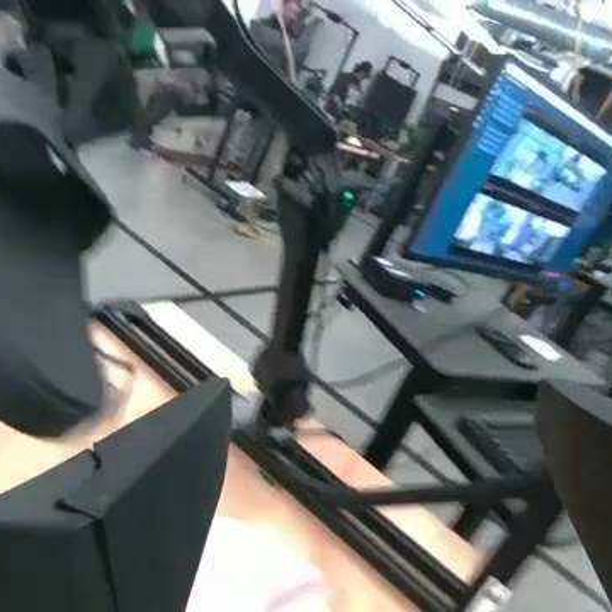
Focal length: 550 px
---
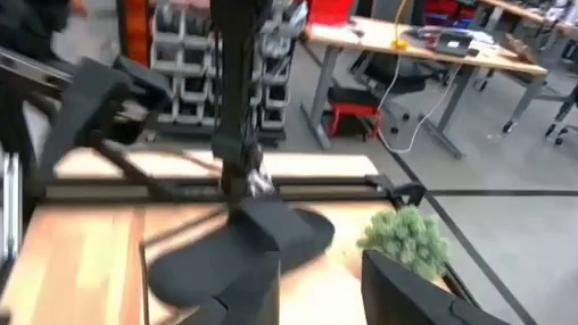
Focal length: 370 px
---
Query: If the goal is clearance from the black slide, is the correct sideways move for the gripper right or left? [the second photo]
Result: Right
